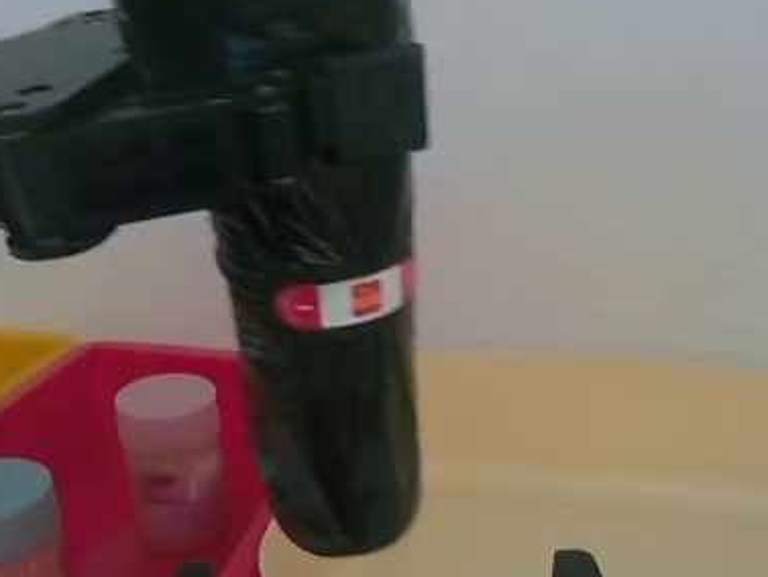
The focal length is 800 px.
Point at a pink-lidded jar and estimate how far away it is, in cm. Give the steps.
Position in the image: (168, 414)
Edge pixels: (162, 376), (185, 550)
Apparent size = √((185 - 162)² + (550 - 376)²) = 176 px
True size ≈ 8.8 cm
Depth = focal length · true size / apparent size = 800 · 8.8 / 176 = 40.0 cm
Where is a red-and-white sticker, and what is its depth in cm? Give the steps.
Position in the image: (367, 298)
Edge pixels: (279, 315), (414, 285)
Apparent size = √((414 - 279)² + (315 - 285)²) = 138 px
True size ≈ 3.1 cm
Depth = focal length · true size / apparent size = 800 · 3.1 / 138 = 18.0 cm
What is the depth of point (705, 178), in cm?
43.1
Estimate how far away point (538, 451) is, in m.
0.458
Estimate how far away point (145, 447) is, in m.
0.376
